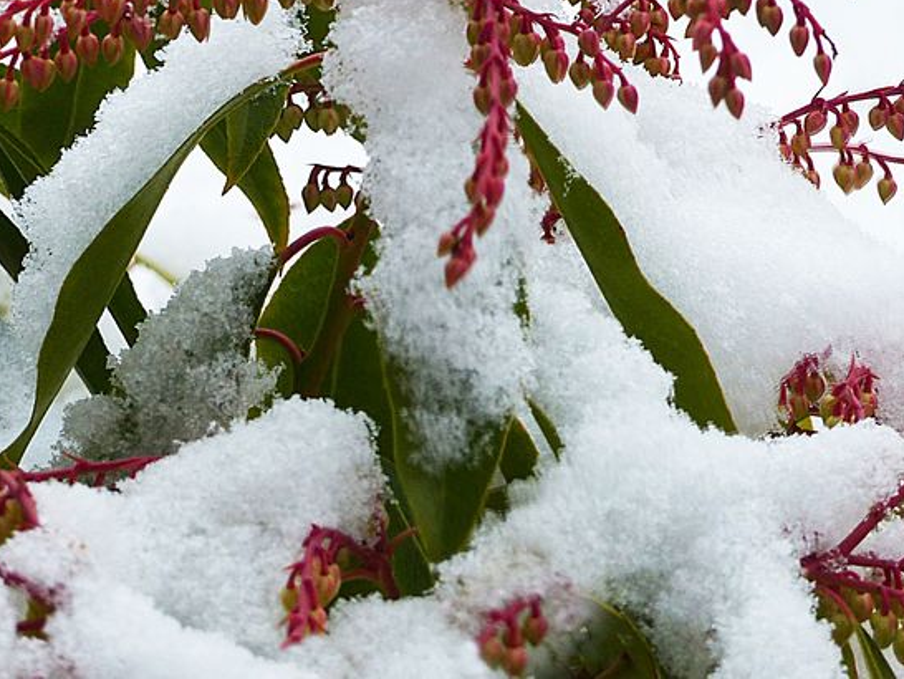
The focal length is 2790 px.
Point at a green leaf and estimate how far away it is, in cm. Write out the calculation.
Position in the image: (103, 275)
Edge pixels: (4, 461), (262, 80)
Size in the image = √((262 - 4)² + (461 - 80)²) = 460 px
True size ≈ 7.3 cm
Distance from the camera = focal length · true size / size in the image = 2790 · 7.3 / 460 = 44.3 cm
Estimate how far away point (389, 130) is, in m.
0.422
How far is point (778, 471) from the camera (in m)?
0.422
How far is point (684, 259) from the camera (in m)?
0.457
